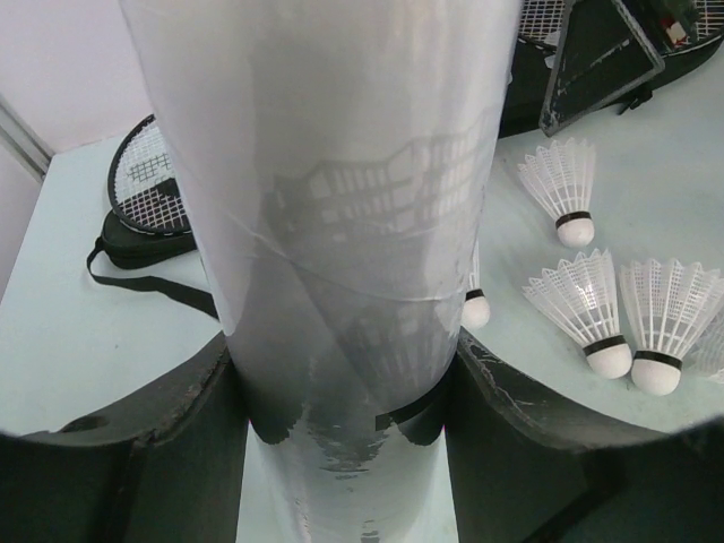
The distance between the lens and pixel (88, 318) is 17.6 in.
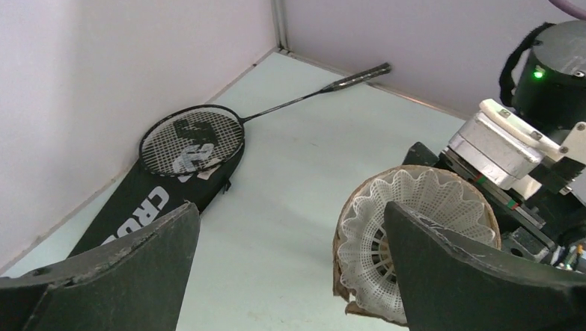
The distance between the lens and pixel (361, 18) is 31.5 in.
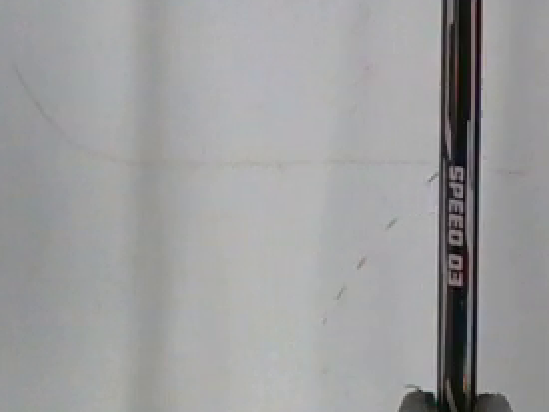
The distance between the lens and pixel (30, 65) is 12.0 in.
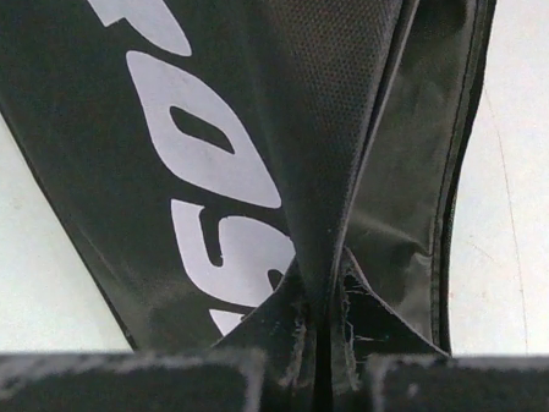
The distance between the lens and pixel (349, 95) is 3.8 in.
